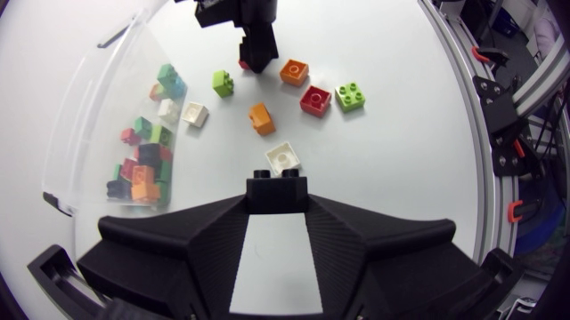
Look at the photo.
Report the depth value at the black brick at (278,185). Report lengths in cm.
10.3 centimeters

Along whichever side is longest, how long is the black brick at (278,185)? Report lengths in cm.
3.2 centimeters

